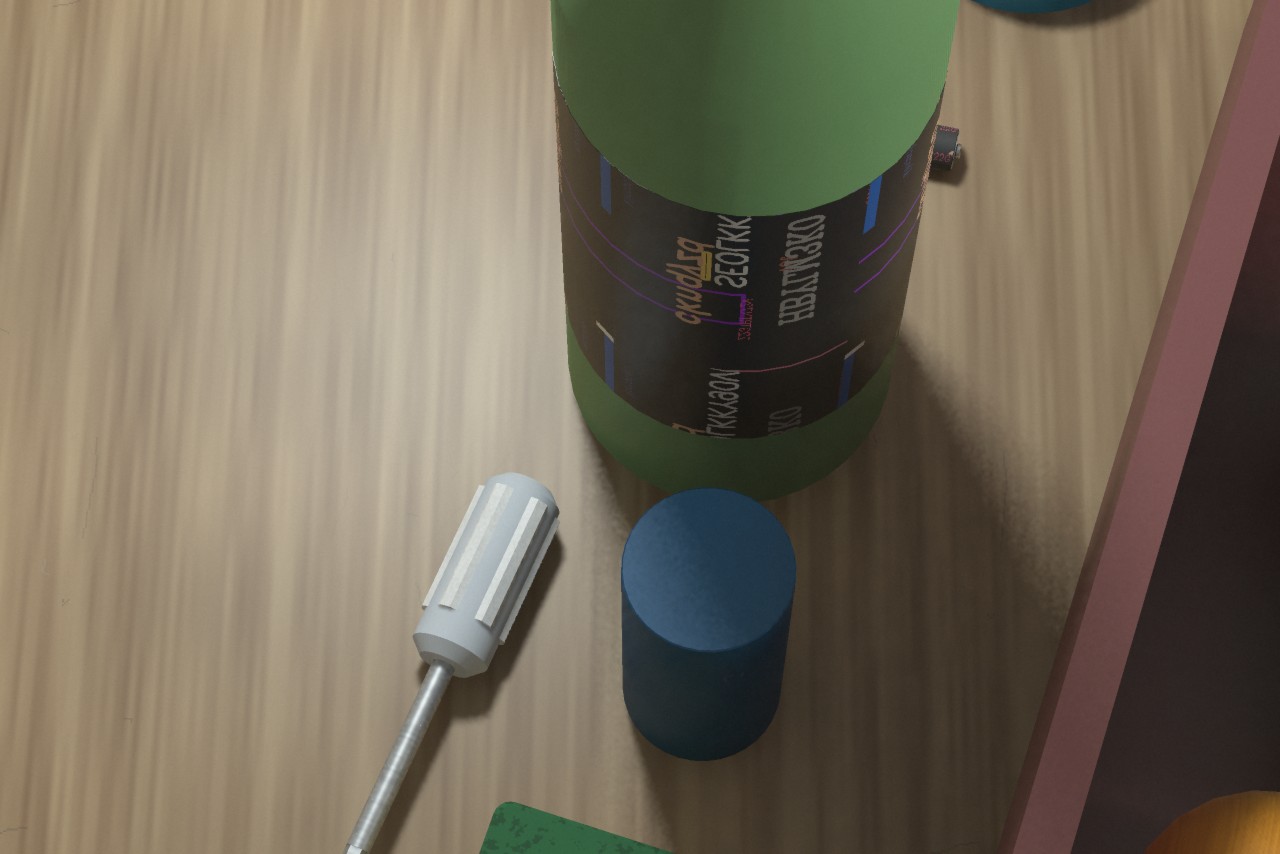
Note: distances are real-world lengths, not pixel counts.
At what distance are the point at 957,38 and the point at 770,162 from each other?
21.7 cm

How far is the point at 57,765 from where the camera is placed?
28.28 inches

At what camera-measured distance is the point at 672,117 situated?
57.4cm

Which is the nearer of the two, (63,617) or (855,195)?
(855,195)

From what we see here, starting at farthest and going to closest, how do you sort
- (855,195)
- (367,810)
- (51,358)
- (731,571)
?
(51,358)
(367,810)
(731,571)
(855,195)

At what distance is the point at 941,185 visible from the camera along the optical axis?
2.536 ft

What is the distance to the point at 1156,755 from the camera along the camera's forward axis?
2.350 feet

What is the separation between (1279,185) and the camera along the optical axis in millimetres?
770

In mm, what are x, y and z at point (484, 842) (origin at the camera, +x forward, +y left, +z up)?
(686, 33, -88)

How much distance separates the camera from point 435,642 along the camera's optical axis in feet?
2.333

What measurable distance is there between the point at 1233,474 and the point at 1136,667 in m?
0.053

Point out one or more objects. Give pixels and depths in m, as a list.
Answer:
- cylinder (705, 622): 0.650 m

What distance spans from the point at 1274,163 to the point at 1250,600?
0.365 ft

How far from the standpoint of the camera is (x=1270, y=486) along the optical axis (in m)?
0.741

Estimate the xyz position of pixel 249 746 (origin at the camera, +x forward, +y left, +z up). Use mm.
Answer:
(720, 87, -71)

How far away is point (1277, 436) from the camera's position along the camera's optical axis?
745 mm

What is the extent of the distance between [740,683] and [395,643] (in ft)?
0.315

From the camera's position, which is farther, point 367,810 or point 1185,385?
point 367,810
